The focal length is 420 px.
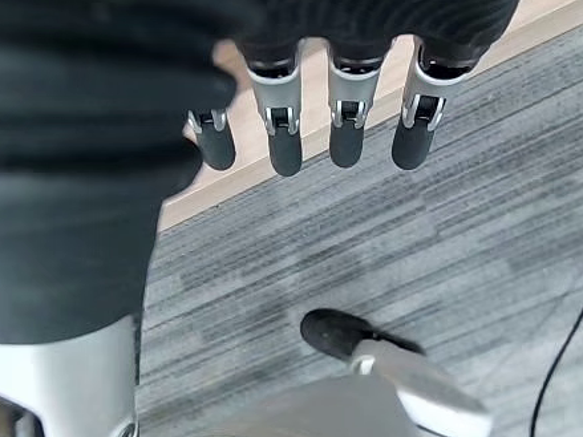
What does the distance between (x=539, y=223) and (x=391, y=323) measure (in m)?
0.247

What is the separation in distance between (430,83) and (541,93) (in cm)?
60.6

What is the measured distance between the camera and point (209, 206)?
0.700m

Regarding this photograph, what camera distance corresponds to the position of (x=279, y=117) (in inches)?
6.51

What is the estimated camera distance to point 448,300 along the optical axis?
605mm

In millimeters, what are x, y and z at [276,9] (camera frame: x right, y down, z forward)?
(-2, -31, 66)

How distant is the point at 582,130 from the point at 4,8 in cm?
73.5

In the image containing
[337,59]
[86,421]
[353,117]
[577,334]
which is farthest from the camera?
[577,334]

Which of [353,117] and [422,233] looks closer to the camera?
[353,117]

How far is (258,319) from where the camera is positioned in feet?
2.127

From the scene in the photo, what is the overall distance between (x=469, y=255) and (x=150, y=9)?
633mm

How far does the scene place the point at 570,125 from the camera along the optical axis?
0.629m

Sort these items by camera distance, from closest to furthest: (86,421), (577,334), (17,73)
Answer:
(17,73), (86,421), (577,334)

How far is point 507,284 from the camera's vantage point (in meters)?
0.597

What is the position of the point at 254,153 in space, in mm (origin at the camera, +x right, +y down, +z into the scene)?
(-57, -98, 644)

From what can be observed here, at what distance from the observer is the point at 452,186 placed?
25.19 inches

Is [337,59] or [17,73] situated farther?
[337,59]

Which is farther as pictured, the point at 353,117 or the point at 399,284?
the point at 399,284

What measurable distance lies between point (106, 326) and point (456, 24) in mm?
84

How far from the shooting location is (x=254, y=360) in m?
0.635

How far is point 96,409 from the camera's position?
0.235 ft

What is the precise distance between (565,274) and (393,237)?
229 mm

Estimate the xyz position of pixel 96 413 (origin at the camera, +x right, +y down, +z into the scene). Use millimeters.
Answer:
(-36, 36, 72)
